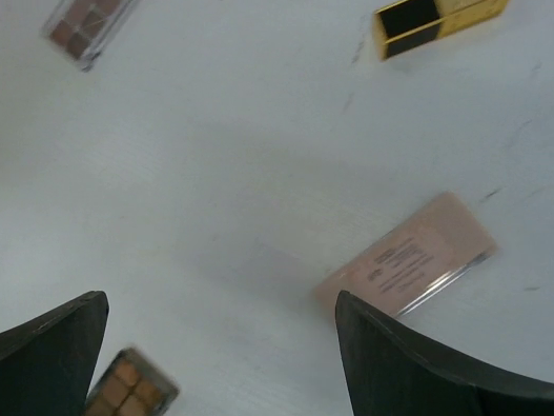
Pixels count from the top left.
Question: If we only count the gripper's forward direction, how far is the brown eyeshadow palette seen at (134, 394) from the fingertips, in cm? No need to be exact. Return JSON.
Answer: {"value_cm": 3}

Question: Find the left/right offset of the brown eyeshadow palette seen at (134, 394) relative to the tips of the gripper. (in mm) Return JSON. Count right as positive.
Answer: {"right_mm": -69}

